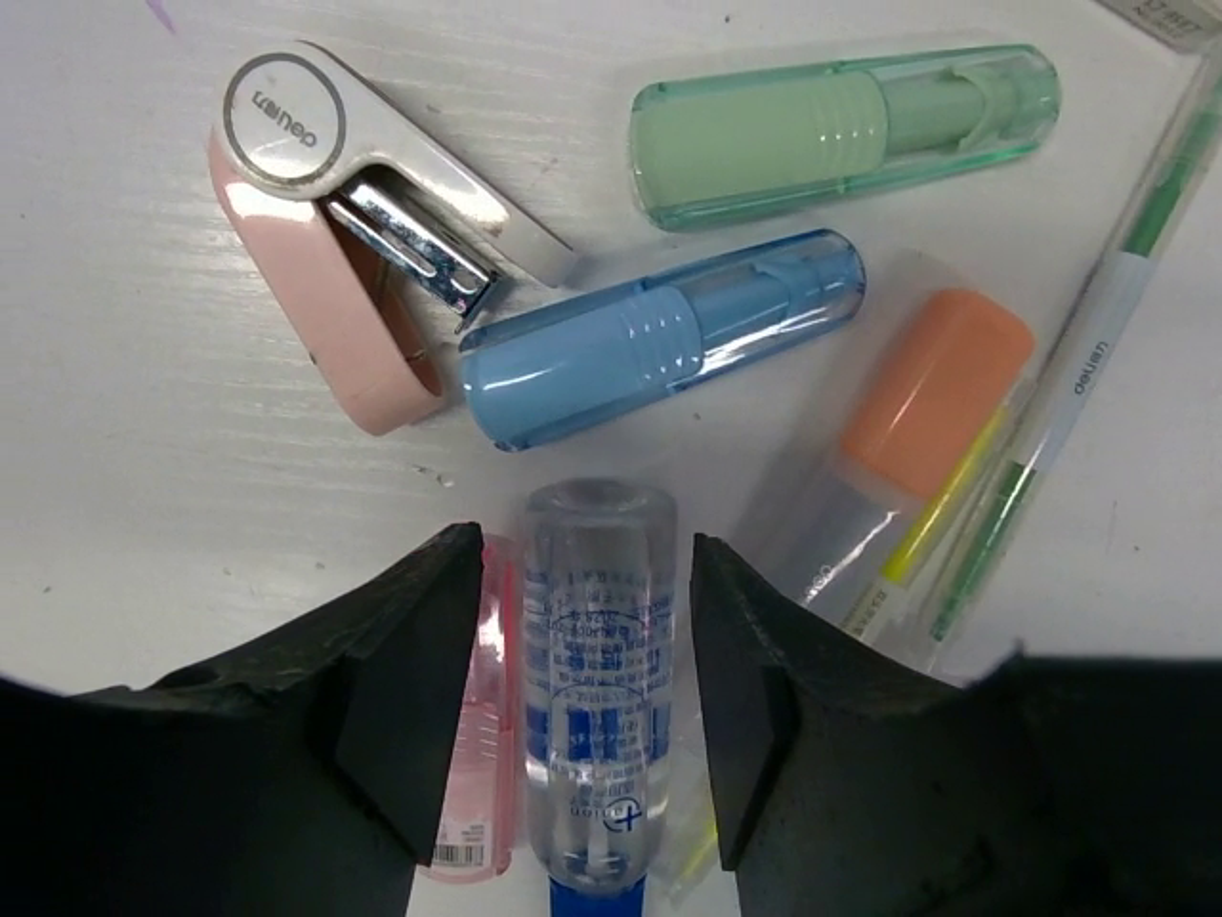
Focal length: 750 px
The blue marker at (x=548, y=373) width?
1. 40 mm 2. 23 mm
2
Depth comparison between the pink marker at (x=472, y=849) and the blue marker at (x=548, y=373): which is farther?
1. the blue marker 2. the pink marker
2
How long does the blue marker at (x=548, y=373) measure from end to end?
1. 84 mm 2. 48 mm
1
